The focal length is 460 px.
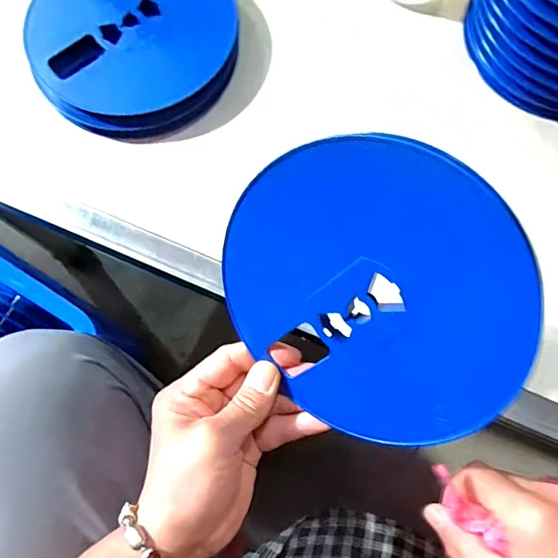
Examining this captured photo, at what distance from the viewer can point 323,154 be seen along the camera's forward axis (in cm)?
21.9

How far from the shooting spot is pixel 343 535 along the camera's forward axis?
0.405 metres

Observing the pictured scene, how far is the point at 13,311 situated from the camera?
53.5 centimetres

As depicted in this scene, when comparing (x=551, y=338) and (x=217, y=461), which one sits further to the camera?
(x=551, y=338)

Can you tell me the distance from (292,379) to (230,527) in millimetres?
100

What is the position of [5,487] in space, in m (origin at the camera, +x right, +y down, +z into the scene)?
(-0.167, 0.128, 0.282)

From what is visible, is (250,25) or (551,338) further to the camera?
(250,25)

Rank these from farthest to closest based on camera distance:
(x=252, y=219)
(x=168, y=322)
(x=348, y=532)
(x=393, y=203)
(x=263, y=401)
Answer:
(x=168, y=322), (x=348, y=532), (x=263, y=401), (x=252, y=219), (x=393, y=203)

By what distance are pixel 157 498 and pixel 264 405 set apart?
81 millimetres

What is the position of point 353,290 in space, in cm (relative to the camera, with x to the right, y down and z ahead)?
(3.9, 0.6, 23.7)

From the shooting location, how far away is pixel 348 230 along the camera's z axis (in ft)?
0.752

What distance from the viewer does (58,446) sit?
0.289 metres

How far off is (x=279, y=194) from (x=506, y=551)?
0.242m

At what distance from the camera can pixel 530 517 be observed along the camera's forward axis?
0.233 metres

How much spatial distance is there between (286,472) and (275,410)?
0.503m

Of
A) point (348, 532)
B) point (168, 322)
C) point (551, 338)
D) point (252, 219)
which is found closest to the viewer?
point (252, 219)

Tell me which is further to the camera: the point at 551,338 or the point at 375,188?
the point at 551,338

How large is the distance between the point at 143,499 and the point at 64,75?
0.330 m

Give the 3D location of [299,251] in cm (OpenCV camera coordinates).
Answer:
(1.2, -1.4, 25.0)

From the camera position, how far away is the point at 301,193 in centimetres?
23.4

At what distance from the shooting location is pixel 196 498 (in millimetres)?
247

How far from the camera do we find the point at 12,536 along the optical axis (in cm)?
27.7

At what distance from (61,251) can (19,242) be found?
181 mm
